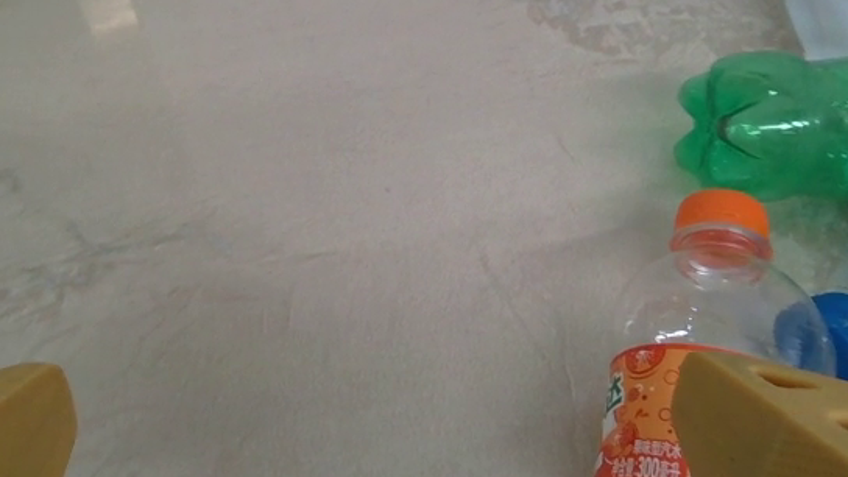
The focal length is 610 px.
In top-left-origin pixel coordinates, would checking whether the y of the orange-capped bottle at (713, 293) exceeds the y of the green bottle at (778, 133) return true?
yes
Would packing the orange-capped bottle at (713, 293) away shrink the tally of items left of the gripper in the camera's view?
no
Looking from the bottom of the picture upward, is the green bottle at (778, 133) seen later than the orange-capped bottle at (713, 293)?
yes
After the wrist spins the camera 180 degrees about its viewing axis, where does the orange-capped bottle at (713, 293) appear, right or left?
left
